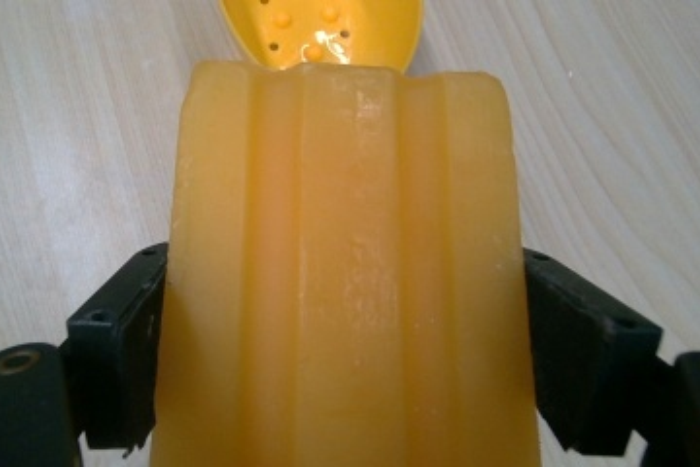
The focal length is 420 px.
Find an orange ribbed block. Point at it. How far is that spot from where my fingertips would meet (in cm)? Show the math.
Where the fingertips would meet: pixel (328, 257), depth ≈ 11.2 cm
Orange ribbed block: pixel (341, 273), depth ≈ 7.7 cm
Forward = object depth - fingertip depth = 7.7 - 11.2 = -3.5 cm
Right of the fingertips ≈ 0.0 cm
Down from the fingertips ≈ 0.1 cm
Straight-line distance = √(forward² + right² + down²) = √((-3.5)² + 0.0² + 0.1²) = 3.5 cm
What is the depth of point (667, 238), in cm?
20.0
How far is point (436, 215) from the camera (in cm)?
8.1
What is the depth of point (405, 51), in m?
0.174
